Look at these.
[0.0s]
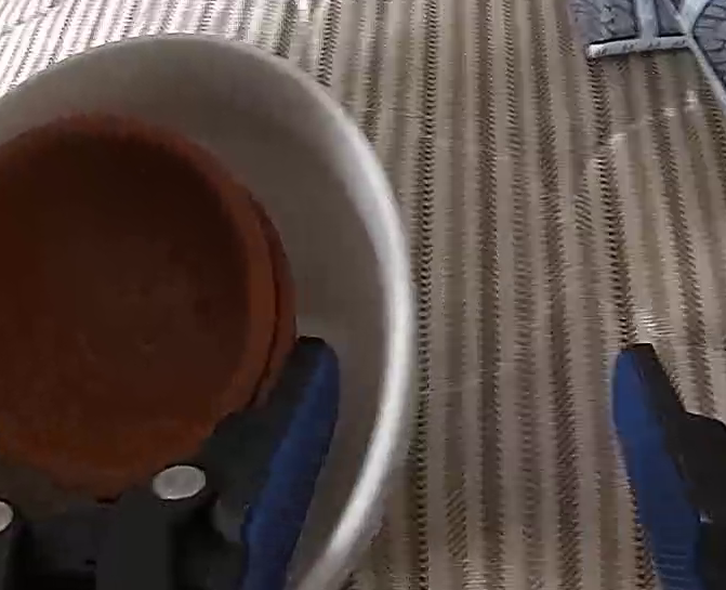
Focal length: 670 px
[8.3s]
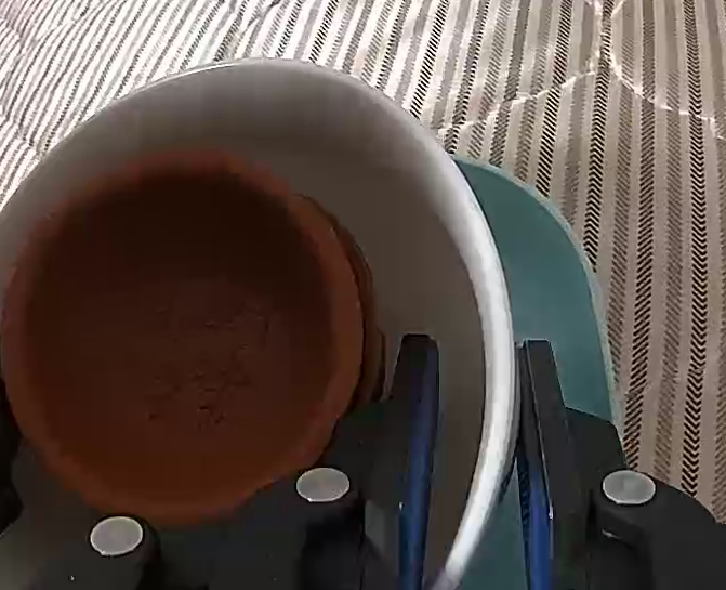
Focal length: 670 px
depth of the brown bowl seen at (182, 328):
13 cm
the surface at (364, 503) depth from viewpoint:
8 cm
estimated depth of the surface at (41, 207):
14 cm
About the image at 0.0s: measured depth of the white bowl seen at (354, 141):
10 cm
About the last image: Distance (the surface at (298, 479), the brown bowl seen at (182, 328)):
6 cm
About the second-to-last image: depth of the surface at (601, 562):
13 cm
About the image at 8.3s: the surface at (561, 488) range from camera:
8 cm
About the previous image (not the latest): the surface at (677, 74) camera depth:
17 cm
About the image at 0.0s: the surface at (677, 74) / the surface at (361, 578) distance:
16 cm
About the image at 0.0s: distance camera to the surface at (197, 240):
13 cm
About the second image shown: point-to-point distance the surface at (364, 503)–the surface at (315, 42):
21 cm
